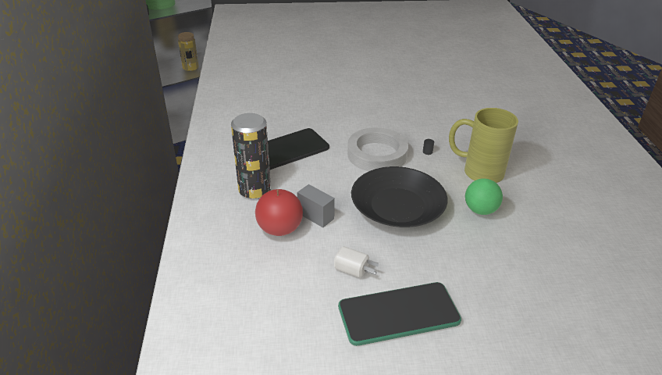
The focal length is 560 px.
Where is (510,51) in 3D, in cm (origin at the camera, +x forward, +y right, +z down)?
(136.0, 43.6, -33.0)

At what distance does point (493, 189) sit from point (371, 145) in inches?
10.37

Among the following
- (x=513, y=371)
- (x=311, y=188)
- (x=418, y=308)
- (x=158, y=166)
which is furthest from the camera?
(x=158, y=166)

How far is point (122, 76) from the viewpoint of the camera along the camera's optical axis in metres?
1.325

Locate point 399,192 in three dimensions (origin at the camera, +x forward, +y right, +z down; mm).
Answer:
(917, 112, 8)

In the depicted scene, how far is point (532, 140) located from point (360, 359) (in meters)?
0.591

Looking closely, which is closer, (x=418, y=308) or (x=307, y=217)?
(x=418, y=308)

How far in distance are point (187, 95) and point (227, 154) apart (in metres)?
1.392

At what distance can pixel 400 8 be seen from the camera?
5.148ft

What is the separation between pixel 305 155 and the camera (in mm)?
993

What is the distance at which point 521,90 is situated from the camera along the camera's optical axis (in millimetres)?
1206

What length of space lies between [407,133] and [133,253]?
0.733m

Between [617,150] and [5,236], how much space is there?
1.010 m

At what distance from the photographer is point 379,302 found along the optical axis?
0.730m

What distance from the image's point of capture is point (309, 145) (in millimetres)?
1014

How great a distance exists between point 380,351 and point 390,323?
3.8 centimetres

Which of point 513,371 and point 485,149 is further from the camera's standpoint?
point 485,149

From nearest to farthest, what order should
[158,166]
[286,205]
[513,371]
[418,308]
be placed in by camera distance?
[513,371]
[418,308]
[286,205]
[158,166]

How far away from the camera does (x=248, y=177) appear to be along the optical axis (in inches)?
34.37

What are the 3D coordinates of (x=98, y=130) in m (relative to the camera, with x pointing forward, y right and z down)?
(1.139, -0.471, -0.115)

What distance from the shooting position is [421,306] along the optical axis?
2.381ft

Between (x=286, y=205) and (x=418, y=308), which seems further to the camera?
(x=286, y=205)

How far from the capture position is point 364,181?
0.915 m
